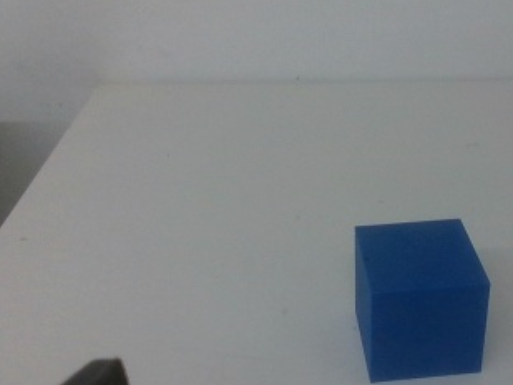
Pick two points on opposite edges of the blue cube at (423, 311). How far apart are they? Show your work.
True size ≈ 6.8 cm
Opposite edges: (416, 223), (429, 375)
Size in pixels = √((429 - 416)² + (375 - 223)²) = 153 px
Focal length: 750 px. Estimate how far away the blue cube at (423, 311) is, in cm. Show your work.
Depth = focal length × true size / size in pixels = 750 × 6.8 / 153 = 33.3 cm
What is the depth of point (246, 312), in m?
0.381
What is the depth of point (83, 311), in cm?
38.5
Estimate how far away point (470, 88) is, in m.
0.628
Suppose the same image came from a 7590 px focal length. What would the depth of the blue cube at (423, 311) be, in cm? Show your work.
Depth = focal length × true size / size in pixels = 7590 × 6.8 / 153 = 337.3 cm
